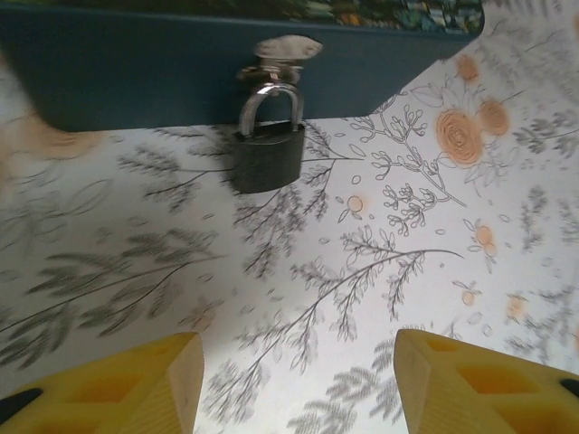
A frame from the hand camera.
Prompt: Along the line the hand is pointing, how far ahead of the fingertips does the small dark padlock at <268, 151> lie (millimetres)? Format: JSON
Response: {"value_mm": 75}

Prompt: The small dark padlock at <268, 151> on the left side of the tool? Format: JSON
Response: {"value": true}

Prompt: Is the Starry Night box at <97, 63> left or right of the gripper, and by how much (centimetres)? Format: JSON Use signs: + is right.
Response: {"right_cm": -6}

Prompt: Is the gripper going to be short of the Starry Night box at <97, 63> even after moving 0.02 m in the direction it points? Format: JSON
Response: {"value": true}

